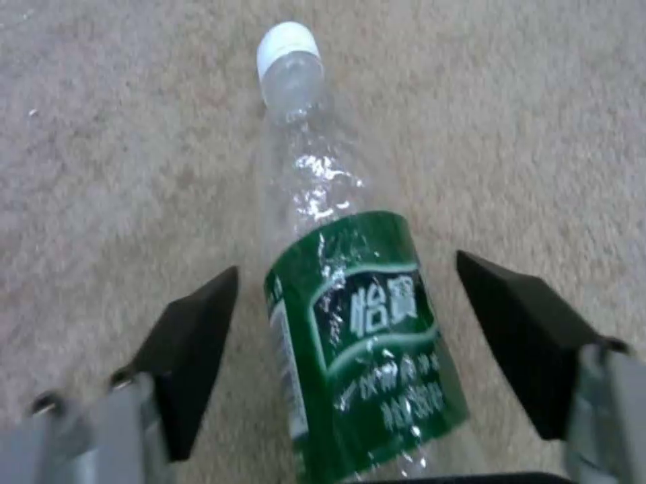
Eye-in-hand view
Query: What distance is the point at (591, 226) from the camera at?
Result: About 17.8 centimeters from the camera.
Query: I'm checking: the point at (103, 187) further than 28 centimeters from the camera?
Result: no
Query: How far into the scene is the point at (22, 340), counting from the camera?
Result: 14.1 centimeters.
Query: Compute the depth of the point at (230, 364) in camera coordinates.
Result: Approximately 14.5 centimeters.
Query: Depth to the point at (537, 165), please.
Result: 18.5 centimeters from the camera.
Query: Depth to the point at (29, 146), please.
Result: About 16.3 centimeters.
